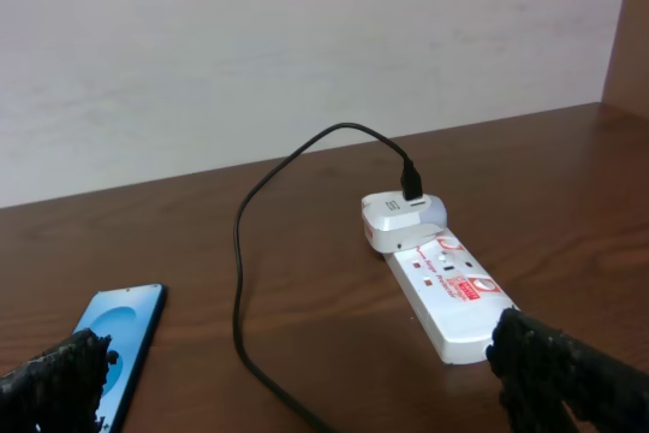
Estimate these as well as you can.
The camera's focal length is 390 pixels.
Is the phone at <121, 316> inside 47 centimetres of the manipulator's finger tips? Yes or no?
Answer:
Yes
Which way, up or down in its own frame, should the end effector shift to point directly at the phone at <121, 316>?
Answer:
Down
